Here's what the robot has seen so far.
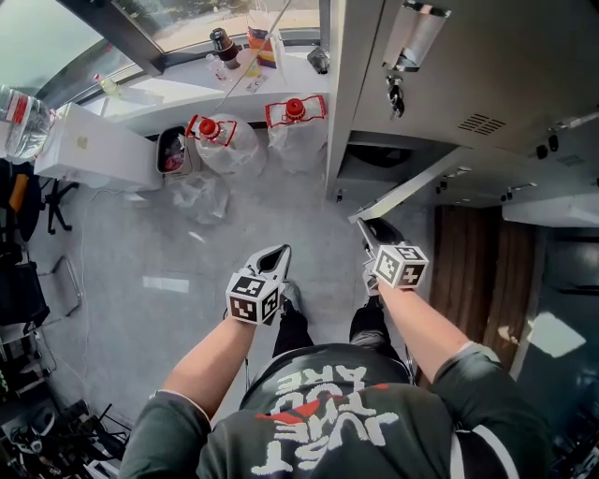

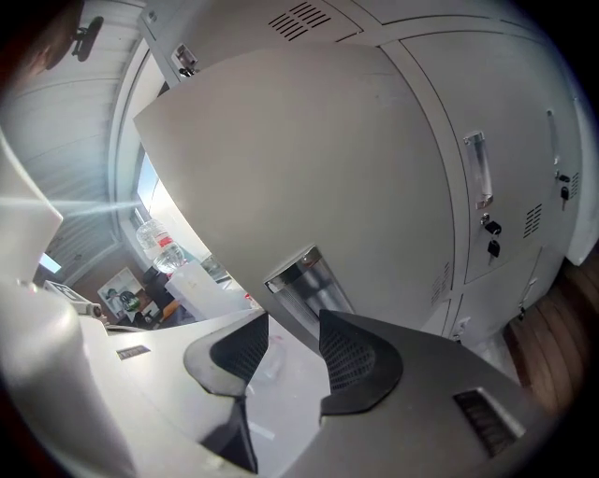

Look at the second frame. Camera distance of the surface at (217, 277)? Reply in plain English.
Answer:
The depth of the surface at (217, 277) is 185.0 cm.
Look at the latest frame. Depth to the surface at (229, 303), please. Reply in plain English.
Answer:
Measured from the camera, the surface at (229, 303) is 111.3 cm away.
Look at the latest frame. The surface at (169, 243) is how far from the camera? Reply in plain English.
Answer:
The depth of the surface at (169, 243) is 87.9 cm.
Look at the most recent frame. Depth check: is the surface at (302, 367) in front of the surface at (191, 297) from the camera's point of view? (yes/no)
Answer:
yes
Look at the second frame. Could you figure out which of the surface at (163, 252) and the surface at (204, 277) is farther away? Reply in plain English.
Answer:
Of the two, the surface at (163, 252) and the surface at (204, 277), the farther is the surface at (204, 277).
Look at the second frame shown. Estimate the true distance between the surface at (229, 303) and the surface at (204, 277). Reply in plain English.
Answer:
A straight line from the surface at (229, 303) to the surface at (204, 277) would be 30.1 cm long.
